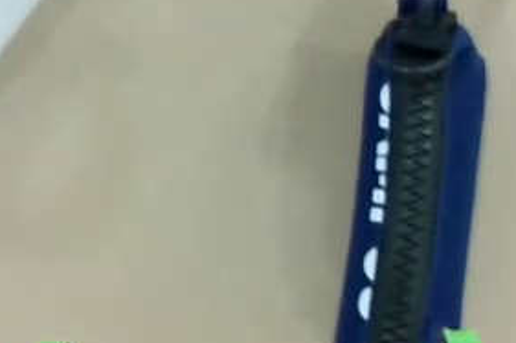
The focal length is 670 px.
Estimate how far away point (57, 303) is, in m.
0.461
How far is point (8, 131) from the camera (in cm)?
49.4
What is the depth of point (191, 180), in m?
0.454
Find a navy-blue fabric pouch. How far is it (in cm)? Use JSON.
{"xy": [426, 68], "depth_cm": 32.9}
